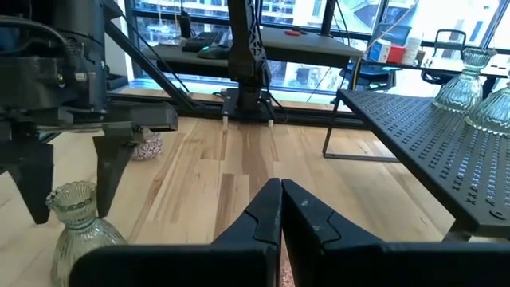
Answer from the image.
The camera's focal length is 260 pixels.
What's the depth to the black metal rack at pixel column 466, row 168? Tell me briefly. Depth: 24.4 centimeters.
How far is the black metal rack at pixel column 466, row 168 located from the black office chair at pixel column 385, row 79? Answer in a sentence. It comes to 314.8 centimeters.
